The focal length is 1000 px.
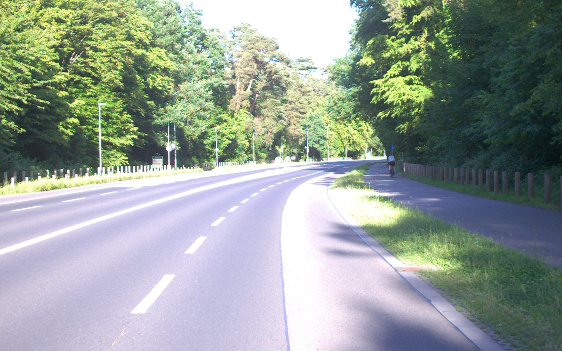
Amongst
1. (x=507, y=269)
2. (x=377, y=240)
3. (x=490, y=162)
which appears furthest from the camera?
(x=490, y=162)

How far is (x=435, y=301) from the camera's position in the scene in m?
10.9

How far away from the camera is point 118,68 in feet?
262

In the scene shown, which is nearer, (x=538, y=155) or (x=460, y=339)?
(x=460, y=339)

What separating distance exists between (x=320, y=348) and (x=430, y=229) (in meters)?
11.9

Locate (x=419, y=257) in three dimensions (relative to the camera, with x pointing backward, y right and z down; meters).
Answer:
(-15.33, 2.15, 1.30)

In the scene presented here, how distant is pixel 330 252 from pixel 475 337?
24.6 feet

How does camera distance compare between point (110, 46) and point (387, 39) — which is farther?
point (110, 46)

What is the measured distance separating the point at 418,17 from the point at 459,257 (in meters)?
59.8

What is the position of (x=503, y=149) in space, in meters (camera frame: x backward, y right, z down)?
(-40.31, 9.03, -0.90)

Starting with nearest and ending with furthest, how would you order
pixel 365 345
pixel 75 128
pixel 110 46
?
pixel 365 345, pixel 75 128, pixel 110 46

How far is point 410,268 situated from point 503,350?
19.5 feet

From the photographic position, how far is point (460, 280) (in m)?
12.5

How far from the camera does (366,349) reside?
26.8ft

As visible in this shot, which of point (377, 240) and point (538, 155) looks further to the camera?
point (538, 155)

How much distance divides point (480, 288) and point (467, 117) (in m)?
36.4

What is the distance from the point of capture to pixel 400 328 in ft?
29.8

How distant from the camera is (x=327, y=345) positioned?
27.2 feet

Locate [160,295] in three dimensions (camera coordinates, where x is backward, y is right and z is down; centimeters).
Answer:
(-1104, -131, 135)

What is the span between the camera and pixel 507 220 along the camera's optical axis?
74.6ft

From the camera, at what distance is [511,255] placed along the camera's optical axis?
14.3 meters

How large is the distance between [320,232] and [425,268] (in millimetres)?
6169

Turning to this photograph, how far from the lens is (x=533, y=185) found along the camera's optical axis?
33360mm
